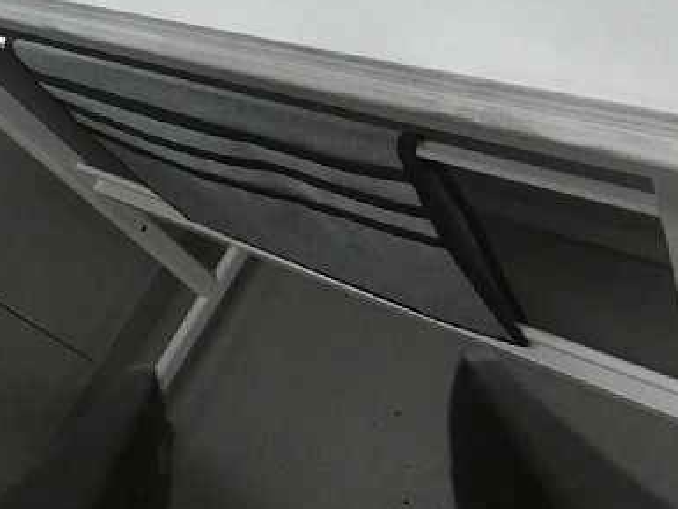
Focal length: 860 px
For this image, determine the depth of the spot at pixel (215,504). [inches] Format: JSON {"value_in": 48.2}
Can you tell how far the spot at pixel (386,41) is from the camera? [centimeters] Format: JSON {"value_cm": 34.6}
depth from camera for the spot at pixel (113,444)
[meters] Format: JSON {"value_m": 0.090}
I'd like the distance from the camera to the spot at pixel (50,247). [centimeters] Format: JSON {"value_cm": 113.4}
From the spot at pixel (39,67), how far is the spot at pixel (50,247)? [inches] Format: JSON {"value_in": 19.5}
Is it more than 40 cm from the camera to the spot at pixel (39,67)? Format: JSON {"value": true}
